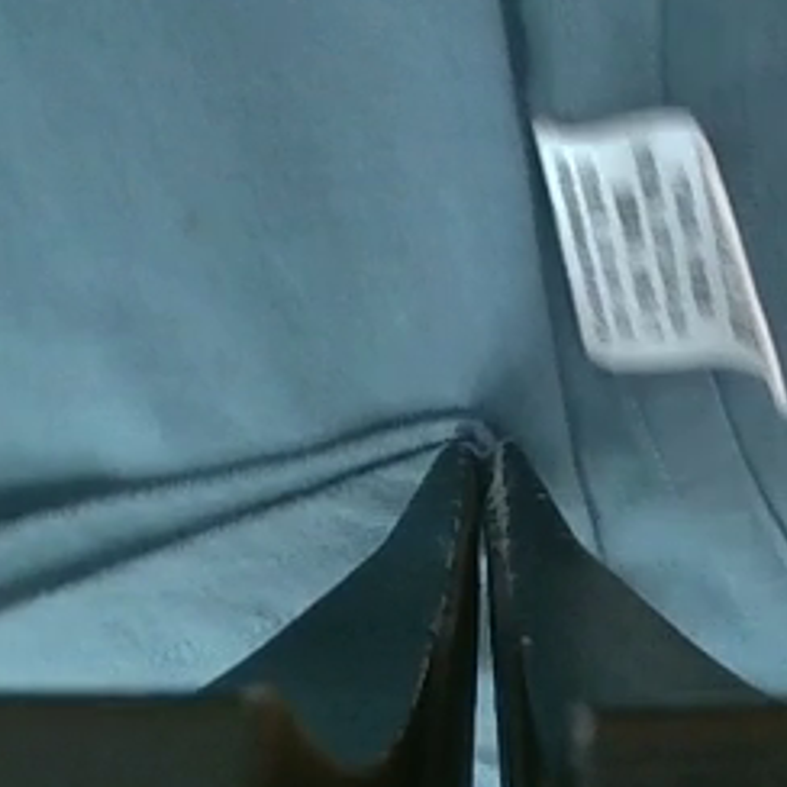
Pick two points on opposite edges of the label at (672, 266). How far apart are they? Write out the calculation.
True span ≈ 1.8 cm
Edge pixels: (573, 291), (742, 249)
Span in pixels = sqrt((742 - 573)^2 + (291 - 249)^2) = 174 px
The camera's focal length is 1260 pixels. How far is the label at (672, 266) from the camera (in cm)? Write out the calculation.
Depth = focal length * true span / span in pixels = 1260 * 1.8 / 174 = 13.0 cm
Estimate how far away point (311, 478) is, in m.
0.158
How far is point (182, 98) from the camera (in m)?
0.134
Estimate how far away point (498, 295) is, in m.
0.138
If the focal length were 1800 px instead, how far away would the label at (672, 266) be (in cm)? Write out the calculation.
Depth = focal length * true span / span in pixels = 1800 * 1.8 / 174 = 18.6 cm
